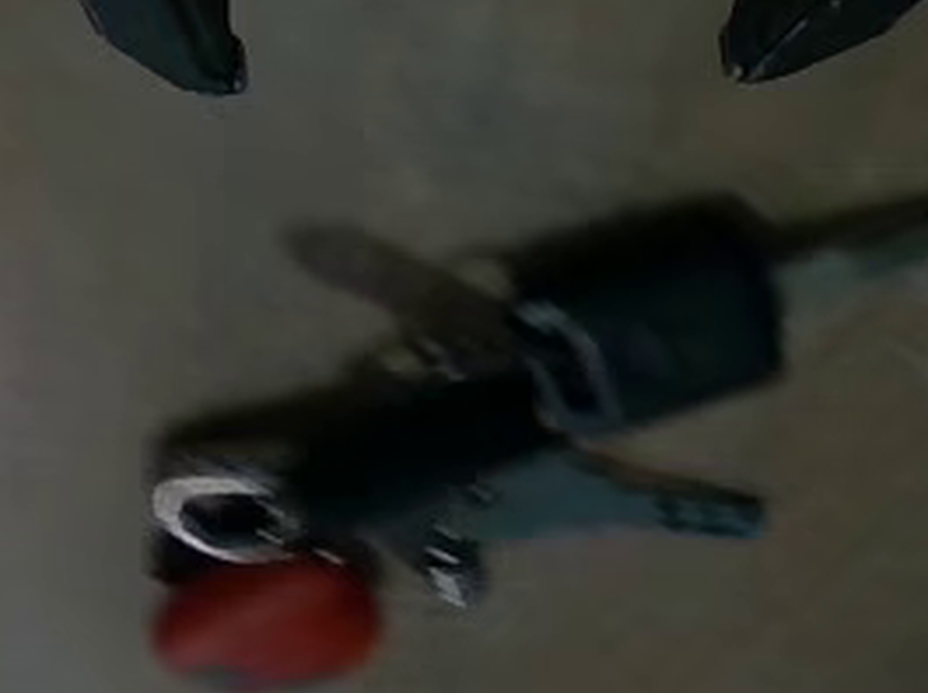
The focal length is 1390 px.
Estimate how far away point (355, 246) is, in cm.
18.0
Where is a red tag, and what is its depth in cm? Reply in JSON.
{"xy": [299, 621], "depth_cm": 23.0}
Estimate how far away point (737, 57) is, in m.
0.114
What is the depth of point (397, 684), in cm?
28.6
